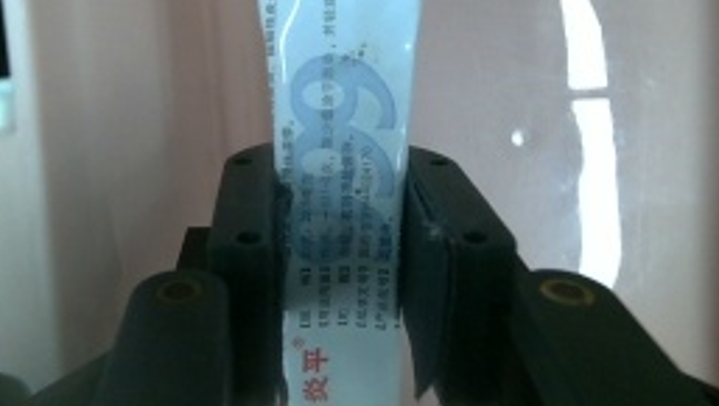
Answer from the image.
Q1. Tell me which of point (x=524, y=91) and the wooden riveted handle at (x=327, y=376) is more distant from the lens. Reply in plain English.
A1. There isn't a wooden riveted handle in this view.

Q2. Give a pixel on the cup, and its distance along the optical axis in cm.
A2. I can't tell, because I don't see any cup.

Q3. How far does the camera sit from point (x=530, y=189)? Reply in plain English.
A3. Maybe 19.1 cm.

